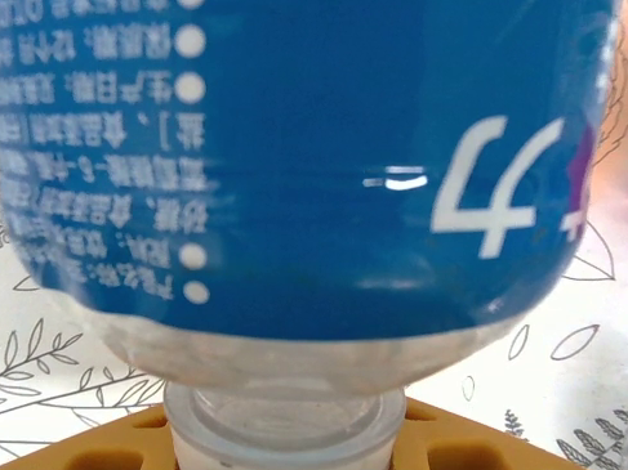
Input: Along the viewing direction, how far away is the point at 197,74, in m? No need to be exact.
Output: around 0.05 m
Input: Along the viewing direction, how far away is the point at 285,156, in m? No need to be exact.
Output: around 0.05 m
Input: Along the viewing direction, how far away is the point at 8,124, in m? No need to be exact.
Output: around 0.06 m
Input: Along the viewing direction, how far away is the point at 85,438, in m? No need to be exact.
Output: around 0.07 m
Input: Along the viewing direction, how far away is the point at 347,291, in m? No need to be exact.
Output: around 0.05 m
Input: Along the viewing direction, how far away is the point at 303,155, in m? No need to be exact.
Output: around 0.05 m
